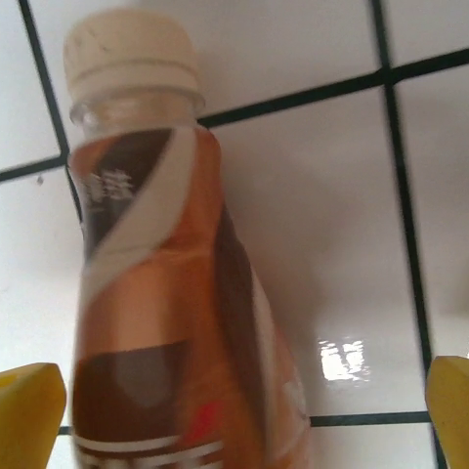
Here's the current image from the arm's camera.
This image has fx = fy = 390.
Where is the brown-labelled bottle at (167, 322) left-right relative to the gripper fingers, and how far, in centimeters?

left: 1.6

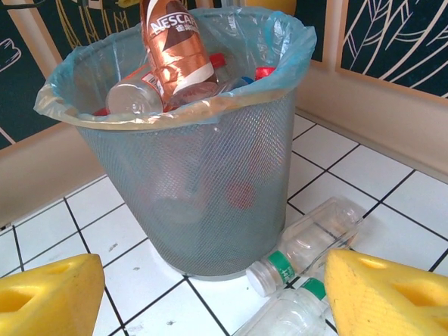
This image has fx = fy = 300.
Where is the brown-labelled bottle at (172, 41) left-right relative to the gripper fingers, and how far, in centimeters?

left: 3.4

